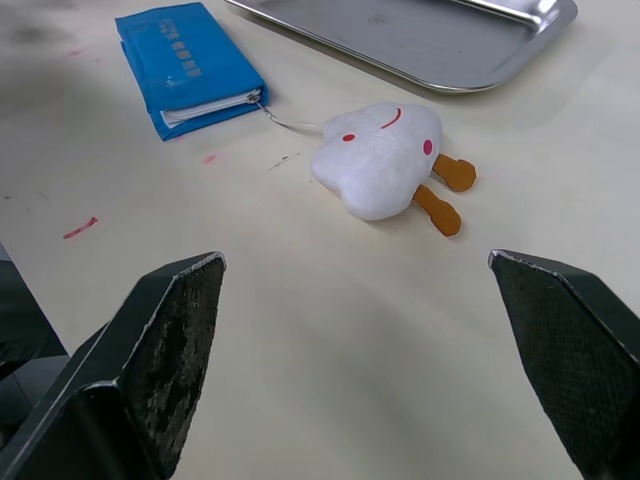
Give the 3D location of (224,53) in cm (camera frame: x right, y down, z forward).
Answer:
(-7.4, -14.4, 30.8)

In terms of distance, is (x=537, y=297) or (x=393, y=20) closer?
(x=537, y=297)

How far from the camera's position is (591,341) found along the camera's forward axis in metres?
0.07

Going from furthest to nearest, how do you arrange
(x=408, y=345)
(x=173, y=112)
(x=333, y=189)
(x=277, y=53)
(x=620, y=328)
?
(x=277, y=53), (x=173, y=112), (x=333, y=189), (x=408, y=345), (x=620, y=328)

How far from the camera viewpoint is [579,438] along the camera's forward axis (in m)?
0.07

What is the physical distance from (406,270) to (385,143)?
67 millimetres

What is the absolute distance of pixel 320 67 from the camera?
12.86 inches

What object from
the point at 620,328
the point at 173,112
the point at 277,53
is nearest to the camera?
the point at 620,328

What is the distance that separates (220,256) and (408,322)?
0.11 m

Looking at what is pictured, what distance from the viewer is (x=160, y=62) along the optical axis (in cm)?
30.0

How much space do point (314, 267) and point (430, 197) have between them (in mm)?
75

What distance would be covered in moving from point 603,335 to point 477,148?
0.21 metres

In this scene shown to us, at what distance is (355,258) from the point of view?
0.21m

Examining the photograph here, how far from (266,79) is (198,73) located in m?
0.06

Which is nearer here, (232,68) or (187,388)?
(187,388)

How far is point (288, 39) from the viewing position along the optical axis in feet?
1.18

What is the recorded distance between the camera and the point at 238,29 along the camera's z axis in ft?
1.24

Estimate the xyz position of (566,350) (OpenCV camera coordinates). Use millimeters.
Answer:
(46, 21, 71)

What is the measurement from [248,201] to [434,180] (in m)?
0.11

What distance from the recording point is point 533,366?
0.271ft

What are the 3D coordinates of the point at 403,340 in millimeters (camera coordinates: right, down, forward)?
(37, 45, 170)

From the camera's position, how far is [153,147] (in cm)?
27.2

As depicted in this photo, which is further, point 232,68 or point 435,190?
point 232,68
